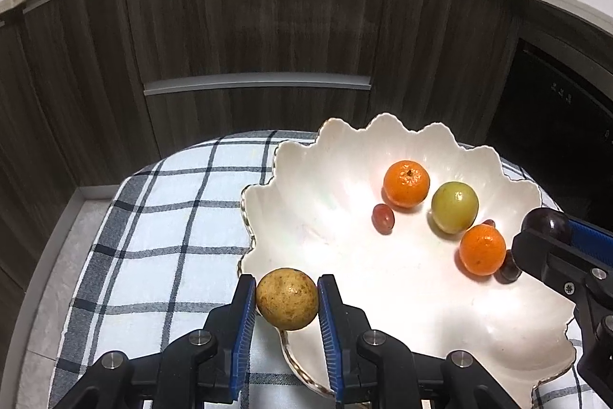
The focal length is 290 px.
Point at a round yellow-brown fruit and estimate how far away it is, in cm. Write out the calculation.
Location: (285, 293)
Edge pixels: (287, 268), (287, 330)
Span in the image = 330 − 268 = 62 px
Actual span ≈ 2.5 cm
Distance = focal length × actual span / span in the image = 290 × 2.5 / 62 = 11.7 cm
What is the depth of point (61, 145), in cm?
74.3
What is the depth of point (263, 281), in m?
0.118
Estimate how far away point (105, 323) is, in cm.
18.6
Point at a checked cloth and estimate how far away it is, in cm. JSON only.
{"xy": [171, 240], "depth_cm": 24.9}
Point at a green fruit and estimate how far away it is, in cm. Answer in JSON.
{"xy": [455, 201], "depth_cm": 22.8}
